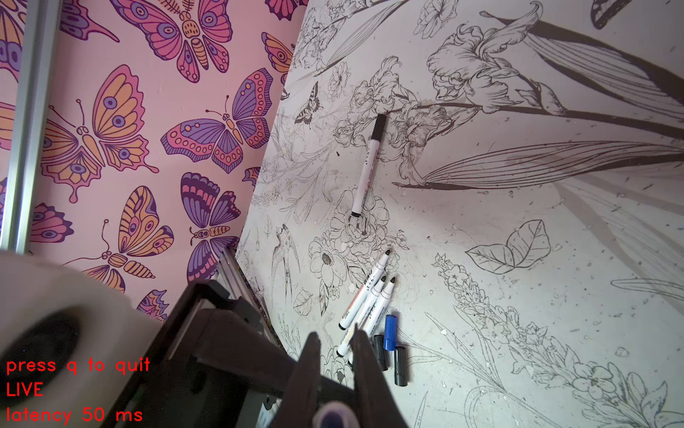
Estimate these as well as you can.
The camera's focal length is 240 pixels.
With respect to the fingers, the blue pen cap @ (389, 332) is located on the right.
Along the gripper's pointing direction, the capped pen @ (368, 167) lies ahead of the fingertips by 26 cm.
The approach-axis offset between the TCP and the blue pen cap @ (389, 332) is 13 cm.
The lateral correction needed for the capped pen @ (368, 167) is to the right.
